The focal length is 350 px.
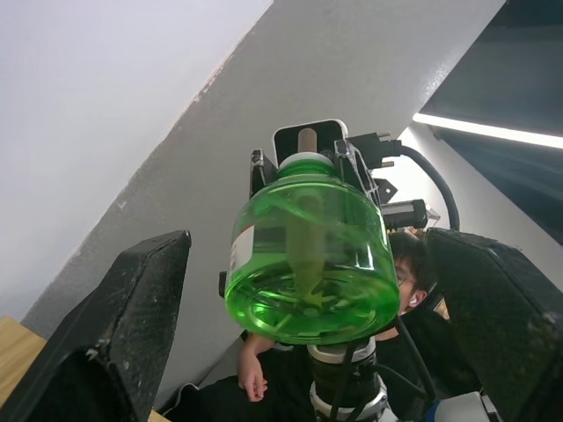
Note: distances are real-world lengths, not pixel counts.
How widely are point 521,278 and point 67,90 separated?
1.130 ft

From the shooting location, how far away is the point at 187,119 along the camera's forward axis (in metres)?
0.67

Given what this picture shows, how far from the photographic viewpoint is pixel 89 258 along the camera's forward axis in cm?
68.2

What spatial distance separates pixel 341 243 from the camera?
0.303ft

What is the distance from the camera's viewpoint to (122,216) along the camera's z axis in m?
0.68

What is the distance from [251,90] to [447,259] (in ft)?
2.16

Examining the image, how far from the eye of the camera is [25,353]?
0.45m

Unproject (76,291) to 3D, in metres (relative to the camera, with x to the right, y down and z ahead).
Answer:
(-0.414, 0.167, 0.689)

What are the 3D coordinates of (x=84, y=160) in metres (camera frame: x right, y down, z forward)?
(-0.243, -0.058, 0.423)

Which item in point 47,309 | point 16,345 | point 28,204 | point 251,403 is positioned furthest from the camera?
point 251,403

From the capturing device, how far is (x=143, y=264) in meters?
0.07

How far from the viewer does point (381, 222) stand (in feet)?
0.35

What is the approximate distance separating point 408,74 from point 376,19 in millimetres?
137

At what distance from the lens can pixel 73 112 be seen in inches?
12.96

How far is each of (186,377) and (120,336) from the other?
92.7cm

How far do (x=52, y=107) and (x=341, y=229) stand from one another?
0.30m

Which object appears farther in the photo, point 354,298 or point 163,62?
point 163,62

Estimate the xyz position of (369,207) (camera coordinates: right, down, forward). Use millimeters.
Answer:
(26, 0, 107)

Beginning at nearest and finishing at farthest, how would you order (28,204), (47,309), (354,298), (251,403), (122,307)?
(122,307)
(354,298)
(28,204)
(47,309)
(251,403)

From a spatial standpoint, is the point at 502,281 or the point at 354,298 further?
the point at 354,298

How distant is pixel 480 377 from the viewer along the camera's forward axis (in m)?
0.08

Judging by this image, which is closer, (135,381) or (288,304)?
(135,381)

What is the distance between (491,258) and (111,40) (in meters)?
0.34
